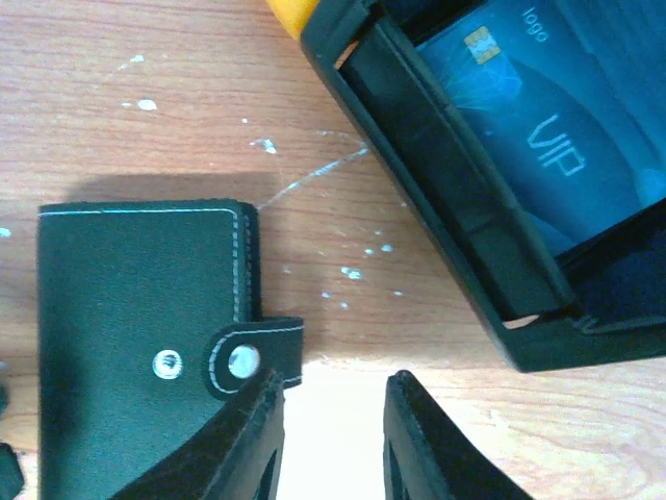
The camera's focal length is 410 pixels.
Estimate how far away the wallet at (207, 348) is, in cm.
13.7
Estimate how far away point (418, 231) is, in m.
0.150
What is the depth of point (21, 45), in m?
0.154
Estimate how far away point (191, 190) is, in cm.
15.2
